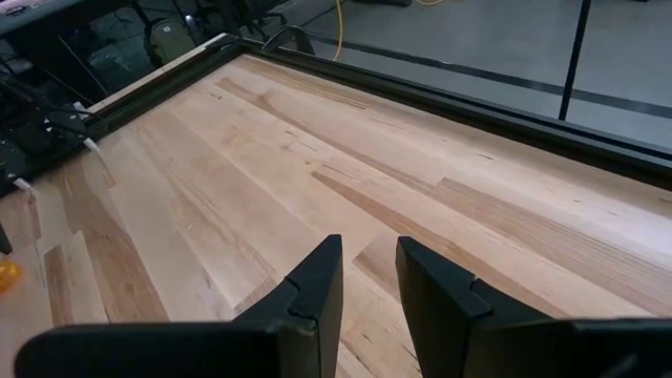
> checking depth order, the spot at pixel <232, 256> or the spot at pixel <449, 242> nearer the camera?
the spot at pixel <449, 242>
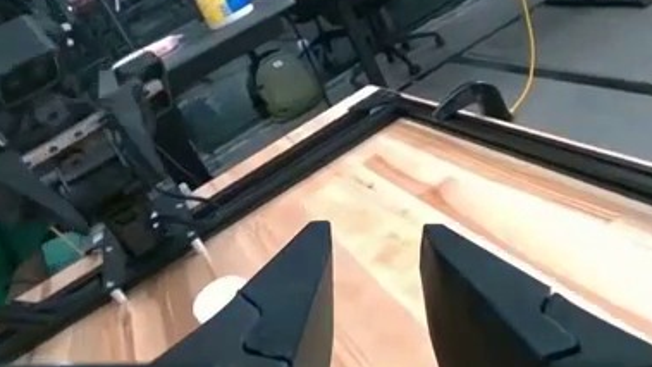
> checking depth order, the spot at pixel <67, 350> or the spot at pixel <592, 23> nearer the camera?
the spot at pixel <67, 350>
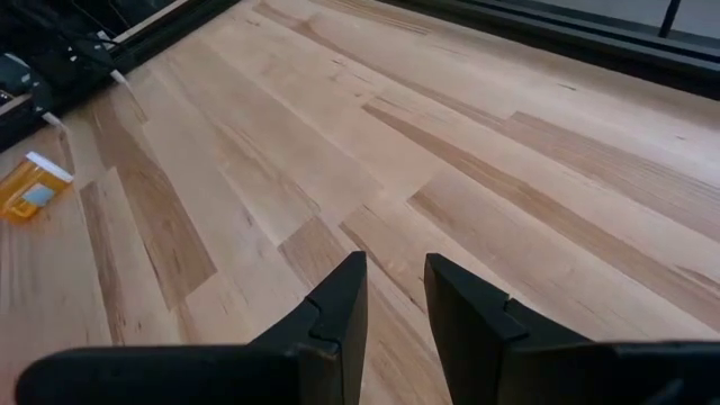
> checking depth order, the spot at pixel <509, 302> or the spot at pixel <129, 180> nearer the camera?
the spot at pixel <509, 302>
